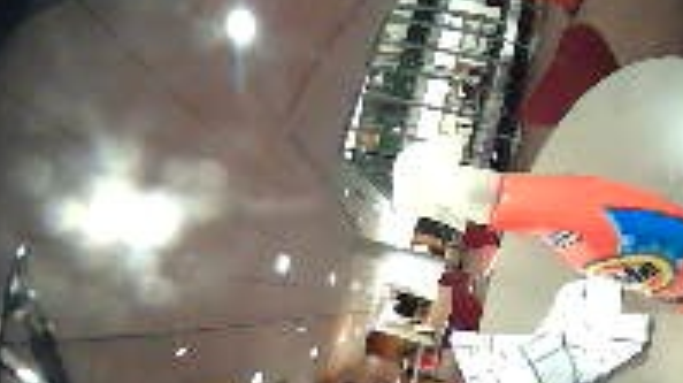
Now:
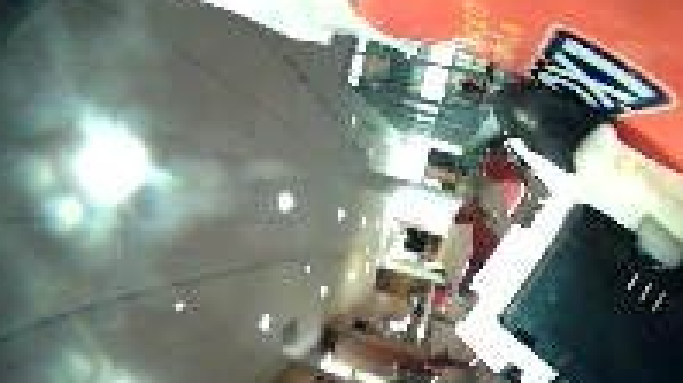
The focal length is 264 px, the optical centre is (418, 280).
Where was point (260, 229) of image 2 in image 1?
[257, 288]
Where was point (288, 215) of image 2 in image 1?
[283, 276]
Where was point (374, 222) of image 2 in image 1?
[365, 287]
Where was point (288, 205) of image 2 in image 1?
[284, 266]
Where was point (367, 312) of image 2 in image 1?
[357, 374]
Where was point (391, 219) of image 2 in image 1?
[382, 284]
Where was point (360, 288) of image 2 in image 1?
[351, 350]
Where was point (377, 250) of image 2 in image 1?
[368, 314]
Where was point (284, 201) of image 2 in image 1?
[280, 263]
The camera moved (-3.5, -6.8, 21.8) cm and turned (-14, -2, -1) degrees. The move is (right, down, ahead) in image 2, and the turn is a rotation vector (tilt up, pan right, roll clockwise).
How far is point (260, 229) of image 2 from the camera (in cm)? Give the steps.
In image 1: (257, 288)
Lens distortion: too large to triangulate
Depth ≈ 284.3 cm
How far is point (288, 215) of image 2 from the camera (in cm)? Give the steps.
In image 1: (283, 276)
Lens distortion: too large to triangulate
Depth ≈ 332.3 cm
